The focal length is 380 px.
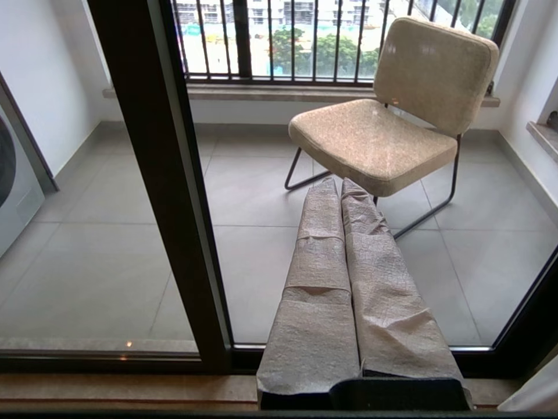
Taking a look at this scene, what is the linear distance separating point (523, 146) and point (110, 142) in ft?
7.518

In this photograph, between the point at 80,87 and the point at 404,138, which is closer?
the point at 404,138

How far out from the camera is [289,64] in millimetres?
2180

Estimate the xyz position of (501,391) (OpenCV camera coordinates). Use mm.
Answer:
(701, 574, 1117)

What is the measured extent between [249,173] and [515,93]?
5.011 feet

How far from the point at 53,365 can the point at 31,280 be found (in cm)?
46.1

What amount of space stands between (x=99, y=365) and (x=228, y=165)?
117.1 cm

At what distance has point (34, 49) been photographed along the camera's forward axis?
182.4 centimetres

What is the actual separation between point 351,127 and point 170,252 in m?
1.073

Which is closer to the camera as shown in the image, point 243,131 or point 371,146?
point 371,146

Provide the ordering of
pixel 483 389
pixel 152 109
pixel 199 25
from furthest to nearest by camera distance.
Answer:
pixel 199 25 → pixel 483 389 → pixel 152 109

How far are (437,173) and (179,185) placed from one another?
5.257 ft

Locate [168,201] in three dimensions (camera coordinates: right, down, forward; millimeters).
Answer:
(-219, -14, 777)

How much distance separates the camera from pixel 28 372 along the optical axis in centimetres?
128.2

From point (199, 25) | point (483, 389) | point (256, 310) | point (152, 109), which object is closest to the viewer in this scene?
point (152, 109)

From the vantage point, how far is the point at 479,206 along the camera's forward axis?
5.767 feet

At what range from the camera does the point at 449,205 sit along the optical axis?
1783 mm

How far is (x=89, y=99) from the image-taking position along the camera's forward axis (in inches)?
88.13

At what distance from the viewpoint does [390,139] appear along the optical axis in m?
1.581

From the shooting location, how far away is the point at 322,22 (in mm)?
2012

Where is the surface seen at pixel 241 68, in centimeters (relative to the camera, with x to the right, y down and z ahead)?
(-21.0, -80.6, 221.7)

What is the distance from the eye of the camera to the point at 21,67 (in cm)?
174.1
